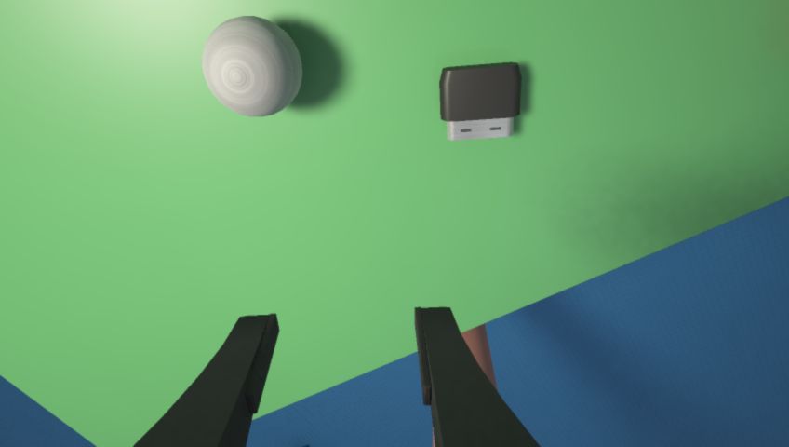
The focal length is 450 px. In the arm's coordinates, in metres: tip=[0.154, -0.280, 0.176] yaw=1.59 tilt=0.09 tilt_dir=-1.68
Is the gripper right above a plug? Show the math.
Plug: at (480, 100)
Spot straight below the gripper: (387, 133)
Gap right in the image ≈ 0.046 m
Gap up in the image ≈ 0.019 m
Image right, in the arm's axes = (cos(yaw), sin(yaw)) = (cos(1.59), sin(1.59)) = (-0.019, 1.000)
Image up, in the arm's axes = (-sin(yaw), cos(yaw)) = (-1.000, -0.019)
Move = gap right · image right + gap up · image up = 0.046 · (-0.019, 1.000) + 0.019 · (-1.000, -0.019) = (-0.020, 0.046) m
New position = tip + move = (0.154, -0.280) + (-0.020, 0.046) = (0.134, -0.234) m
Length of the move = √((-0.020)² + 0.046²) = 0.050 m
Lined up (within 0.02 m)? 0.050 ≥ 0.02, so no
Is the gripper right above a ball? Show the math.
Ball: at (252, 66)
Spot straight below the gripper: (387, 133)
Gap right in the image ≈ -0.050 m
Gap up in the image ≈ 0.041 m
Image right, in the arm's axes = (cos(yaw), sin(yaw)) = (cos(1.59), sin(1.59)) = (-0.019, 1.000)
Image up, in the arm's axes = (-sin(yaw), cos(yaw)) = (-1.000, -0.019)
Move = gap right · image right + gap up · image up = -0.050 · (-0.019, 1.000) + 0.041 · (-1.000, -0.019) = (-0.040, -0.051) m
New position = tip + move = (0.154, -0.280) + (-0.040, -0.051) = (0.114, -0.331) m
Length of the move = √((-0.040)² + (-0.051)²) = 0.065 m
Lined up (within 0.02 m)? 0.065 ≥ 0.02, so no
